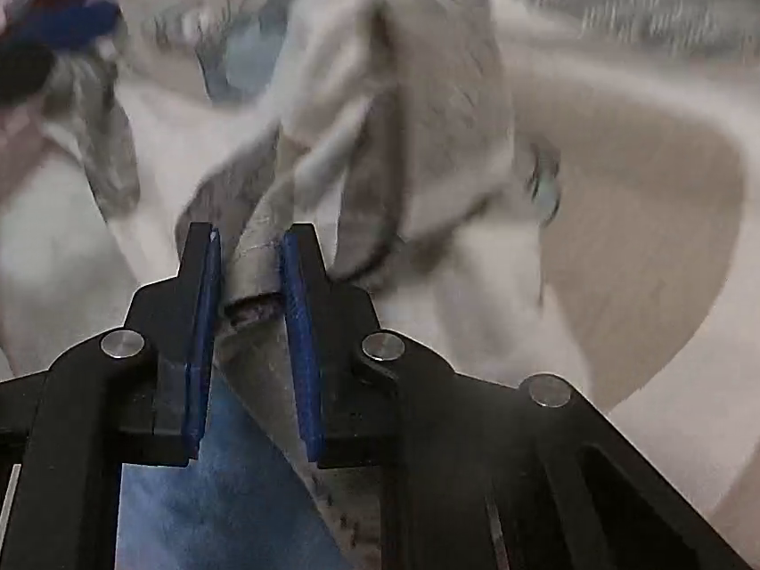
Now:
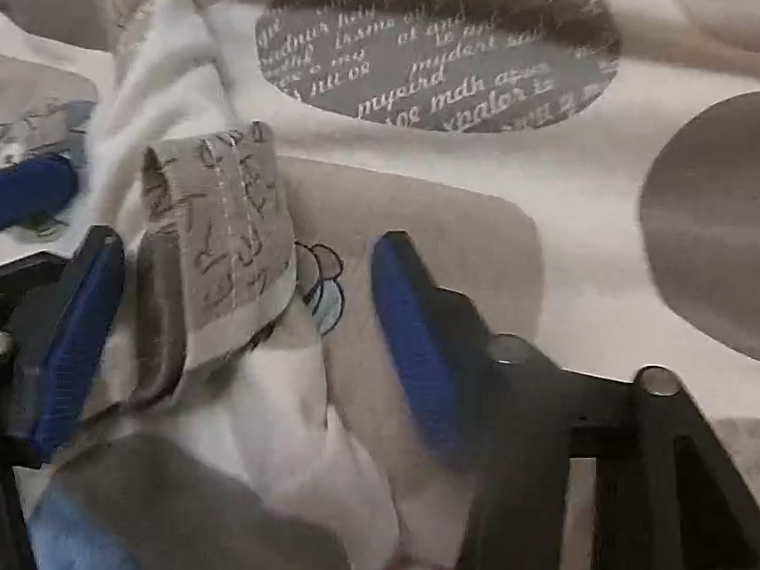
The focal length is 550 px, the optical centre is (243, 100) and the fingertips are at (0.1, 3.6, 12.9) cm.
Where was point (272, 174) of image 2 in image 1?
[496, 51]
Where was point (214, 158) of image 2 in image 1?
[441, 11]
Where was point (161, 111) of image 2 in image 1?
out of view
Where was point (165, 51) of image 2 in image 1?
out of view
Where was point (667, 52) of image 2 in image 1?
out of view
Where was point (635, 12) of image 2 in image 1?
out of view
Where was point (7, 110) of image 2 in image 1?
out of view
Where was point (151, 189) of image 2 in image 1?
[375, 47]
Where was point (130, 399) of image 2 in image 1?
[329, 272]
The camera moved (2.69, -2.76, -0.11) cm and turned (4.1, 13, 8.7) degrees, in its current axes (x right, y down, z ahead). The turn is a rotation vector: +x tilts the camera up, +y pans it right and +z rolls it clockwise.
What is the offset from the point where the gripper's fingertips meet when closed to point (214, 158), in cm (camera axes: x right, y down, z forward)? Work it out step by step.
In image 1: (441, 11)
Lens distortion: small
Corrected for the turn = (441, 11) rotated by (-4.1, -13, -8.7) degrees = (296, 36)
Disparity in y = 36 - 158 = -122 px
Pixels from centre = 36 - 100 = -64 px
Depth = (focal length × move down - pixels from centre × move ahead) / disparity = (550 × (-2.76) - (-64) × (-0.11)) / (-122) = (-1518 - 7.04) / (-122) = -1525.04 / (-122) = 12.5 cm
Right of the camera = (x - centre x) × depth / focal length = (214 - 243) × 12.5 / 550 = -0.7 cm
Down from the camera = (y - centre y) × depth / focal length = (158 - 100) × 12.5 / 550 = 1.3 cm
Offset = (right, down, depth) - fingertips = (-0.7, 1.3, 12.5) - (0.1, 3.6, 12.9) = (-0.8, -2.3, -0.4) cm
Between the fingers? no
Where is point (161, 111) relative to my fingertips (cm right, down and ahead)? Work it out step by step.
In image 1: out of view, so can't triangulate
Depth by eye ≈ 15.8 cm
Right of the camera = (x - centre x) × depth / focal length = (161 - 243) × 15.8 / 550 = -2.4 cm
Down from the camera = (y - centre y) × depth / focal length = (111 - 100) × 15.8 / 550 = 0.3 cm
Offset = (right, down, depth) - fingertips = (-2.4, 0.3, 15.8) - (0.1, 3.6, 12.9) = (-2.5, -3.3, 2.9) cm
Between the fingers? no
